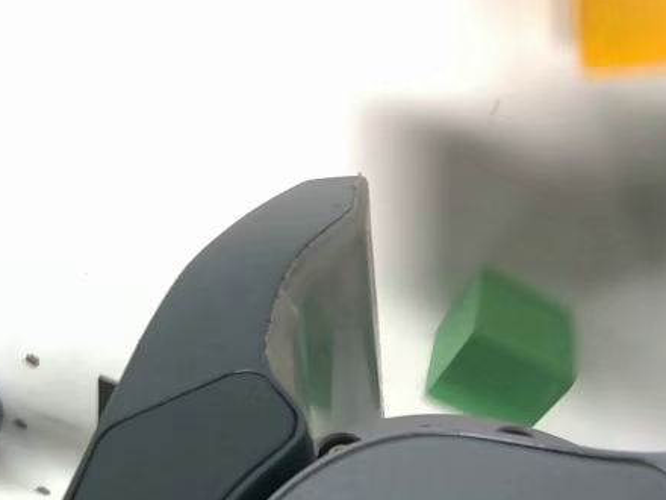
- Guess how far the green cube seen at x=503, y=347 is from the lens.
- About 20.0 centimeters.
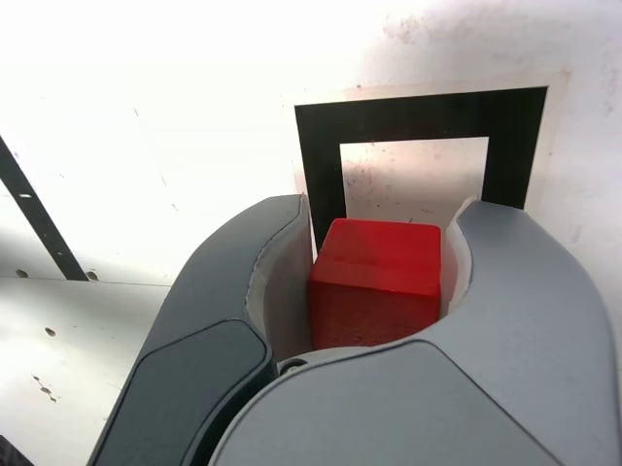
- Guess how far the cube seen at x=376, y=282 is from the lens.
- About 11.2 centimeters.
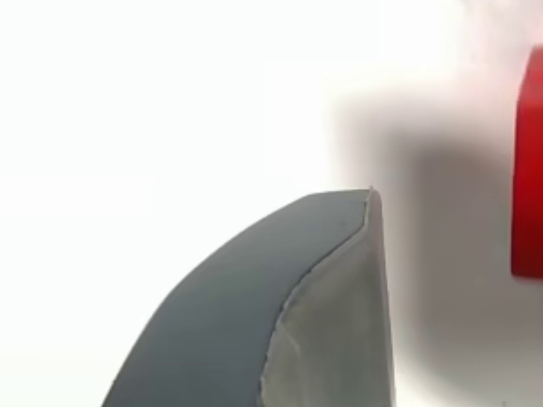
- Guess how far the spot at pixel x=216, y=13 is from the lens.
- About 18.9 centimeters.
